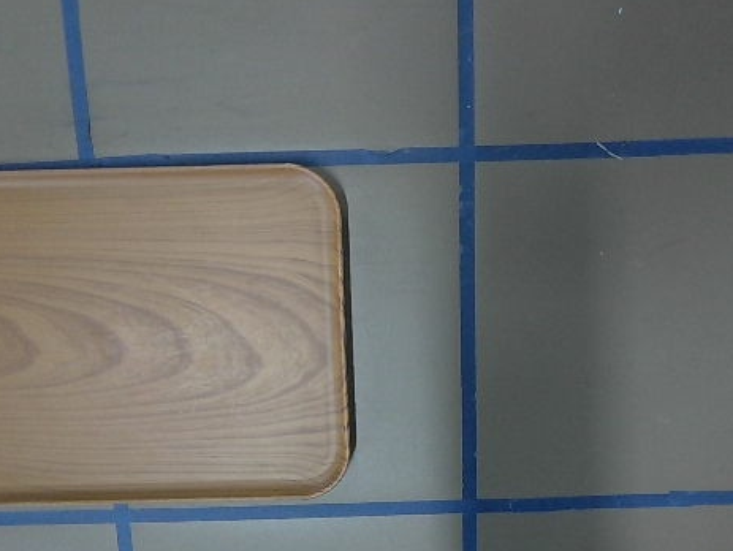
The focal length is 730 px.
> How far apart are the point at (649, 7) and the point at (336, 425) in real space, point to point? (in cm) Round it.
About 33 centimetres
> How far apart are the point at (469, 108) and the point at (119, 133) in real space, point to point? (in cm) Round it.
About 22 centimetres
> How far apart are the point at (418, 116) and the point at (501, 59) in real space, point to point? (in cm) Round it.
About 6 centimetres
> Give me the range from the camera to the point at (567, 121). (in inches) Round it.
About 18 inches
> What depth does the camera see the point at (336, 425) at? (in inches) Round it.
About 20 inches
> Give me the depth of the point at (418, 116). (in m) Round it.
About 0.47 metres
